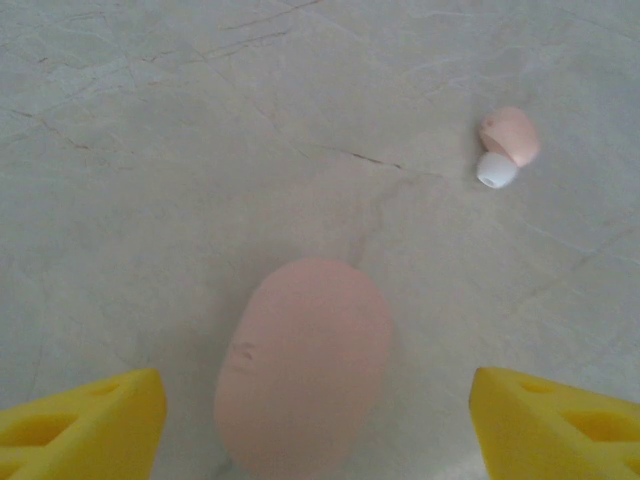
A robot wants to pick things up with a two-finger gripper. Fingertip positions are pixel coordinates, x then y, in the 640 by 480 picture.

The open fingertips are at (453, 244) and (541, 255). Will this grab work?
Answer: No

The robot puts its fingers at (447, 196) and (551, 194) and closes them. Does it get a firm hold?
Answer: No

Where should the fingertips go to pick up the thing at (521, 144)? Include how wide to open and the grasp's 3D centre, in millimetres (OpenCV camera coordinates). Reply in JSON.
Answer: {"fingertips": [[448, 145], [552, 158]], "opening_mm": 40, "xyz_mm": [66, -32, 138]}

